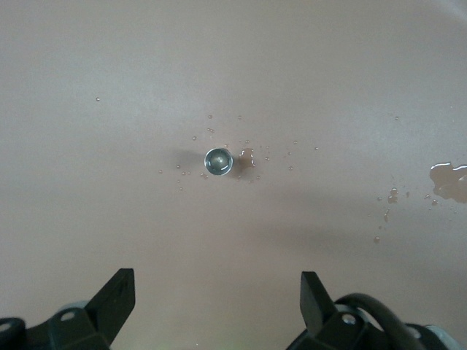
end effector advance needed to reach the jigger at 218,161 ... 34.0 cm.
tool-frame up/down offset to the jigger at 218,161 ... Up 6.2 cm.
